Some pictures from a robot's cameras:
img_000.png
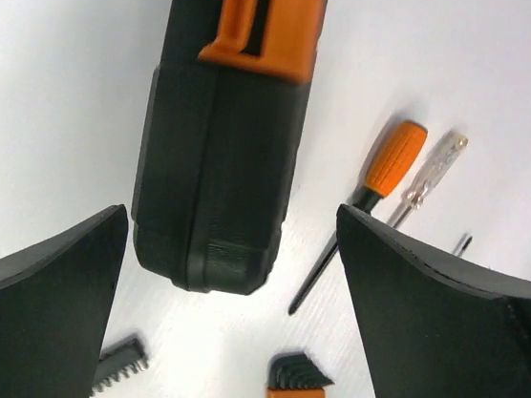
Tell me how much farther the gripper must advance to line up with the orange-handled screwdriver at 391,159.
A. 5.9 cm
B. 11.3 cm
B
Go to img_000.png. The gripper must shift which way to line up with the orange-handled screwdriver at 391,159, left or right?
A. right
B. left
A
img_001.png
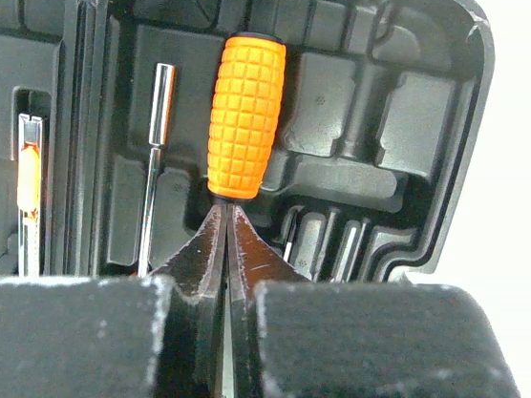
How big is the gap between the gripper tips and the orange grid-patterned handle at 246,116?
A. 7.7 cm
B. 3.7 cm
B
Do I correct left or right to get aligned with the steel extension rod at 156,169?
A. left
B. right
A
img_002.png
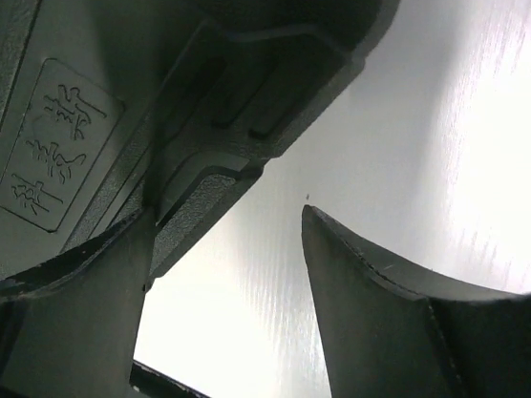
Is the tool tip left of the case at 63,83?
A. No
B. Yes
A
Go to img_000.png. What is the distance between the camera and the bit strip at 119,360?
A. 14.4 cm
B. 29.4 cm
B
